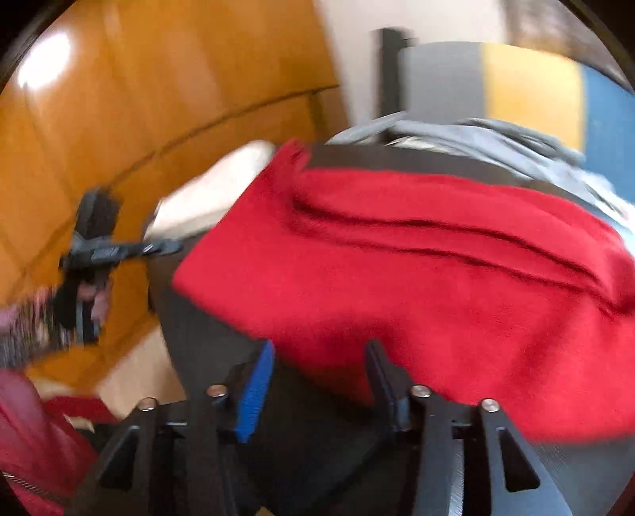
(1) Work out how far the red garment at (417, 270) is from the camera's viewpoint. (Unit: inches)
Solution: 6.7 inches.
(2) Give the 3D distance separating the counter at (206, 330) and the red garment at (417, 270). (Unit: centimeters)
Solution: I'd say 18.5 centimeters.
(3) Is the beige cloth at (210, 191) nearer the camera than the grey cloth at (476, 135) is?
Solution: yep
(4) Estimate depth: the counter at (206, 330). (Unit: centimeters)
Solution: Somewhere near 20.3 centimeters.
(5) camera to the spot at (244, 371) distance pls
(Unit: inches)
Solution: Depth: 3.4 inches.
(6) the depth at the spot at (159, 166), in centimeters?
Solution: The camera is 71.5 centimeters from the spot at (159, 166).
